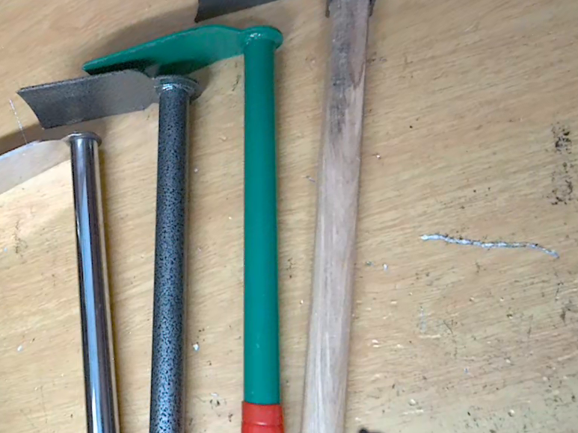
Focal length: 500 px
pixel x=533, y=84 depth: 0.354 metres
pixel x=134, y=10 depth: 0.403 metres
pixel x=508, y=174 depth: 0.345 metres
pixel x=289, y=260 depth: 0.348 metres
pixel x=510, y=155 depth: 0.347 metres
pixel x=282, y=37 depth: 0.362 metres
